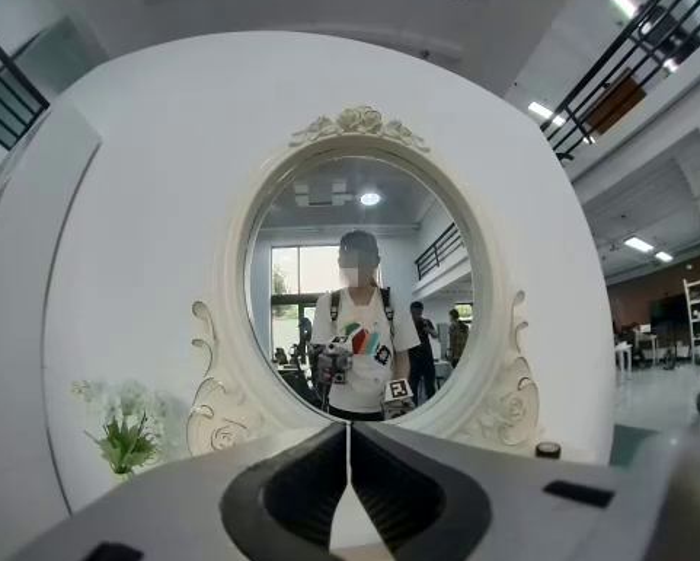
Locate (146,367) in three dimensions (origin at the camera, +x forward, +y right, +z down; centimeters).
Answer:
(28.8, -37.3, 14.7)

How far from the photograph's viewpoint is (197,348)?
11.85 inches

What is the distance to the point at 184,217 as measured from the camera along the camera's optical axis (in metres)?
0.369

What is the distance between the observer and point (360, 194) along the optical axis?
47.7 centimetres

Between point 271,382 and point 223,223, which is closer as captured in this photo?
point 271,382

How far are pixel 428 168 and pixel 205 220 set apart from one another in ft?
1.544

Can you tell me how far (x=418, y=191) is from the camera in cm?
47.6

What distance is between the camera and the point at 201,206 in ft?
1.235

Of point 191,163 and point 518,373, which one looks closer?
point 518,373

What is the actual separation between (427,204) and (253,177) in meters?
0.365

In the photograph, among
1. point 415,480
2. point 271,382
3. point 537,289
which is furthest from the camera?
point 537,289

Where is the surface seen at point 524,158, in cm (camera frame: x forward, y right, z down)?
(54.5, 53.6, -39.7)

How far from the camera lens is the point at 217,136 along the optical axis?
17.00 inches

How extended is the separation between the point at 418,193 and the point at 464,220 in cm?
11.9

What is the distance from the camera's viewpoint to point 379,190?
480 mm

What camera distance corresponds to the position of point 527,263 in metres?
0.416

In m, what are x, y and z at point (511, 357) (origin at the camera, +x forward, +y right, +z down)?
(0.339, 0.304, 0.135)

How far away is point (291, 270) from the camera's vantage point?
41.0 cm

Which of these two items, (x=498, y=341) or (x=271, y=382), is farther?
(x=498, y=341)

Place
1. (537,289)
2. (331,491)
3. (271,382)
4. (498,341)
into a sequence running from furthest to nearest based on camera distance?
1. (537,289)
2. (498,341)
3. (271,382)
4. (331,491)

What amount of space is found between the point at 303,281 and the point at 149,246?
332 mm

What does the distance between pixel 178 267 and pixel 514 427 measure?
2.279 feet

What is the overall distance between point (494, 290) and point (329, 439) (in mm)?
405
